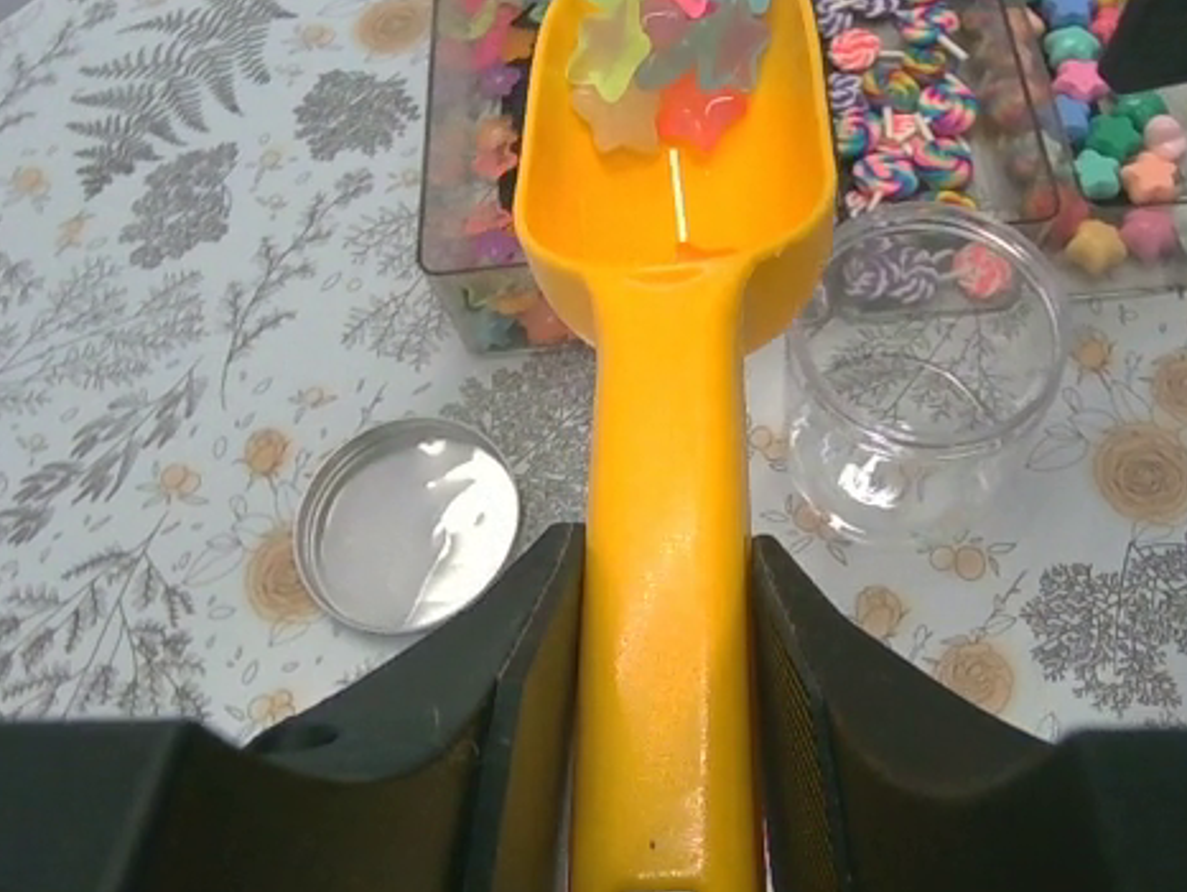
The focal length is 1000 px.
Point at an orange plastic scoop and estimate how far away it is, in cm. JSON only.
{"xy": [722, 286], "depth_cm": 15.5}
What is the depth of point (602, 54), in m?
0.210
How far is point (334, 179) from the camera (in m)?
0.466
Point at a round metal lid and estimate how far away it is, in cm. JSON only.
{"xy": [411, 510], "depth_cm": 39.1}
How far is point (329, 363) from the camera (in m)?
0.424
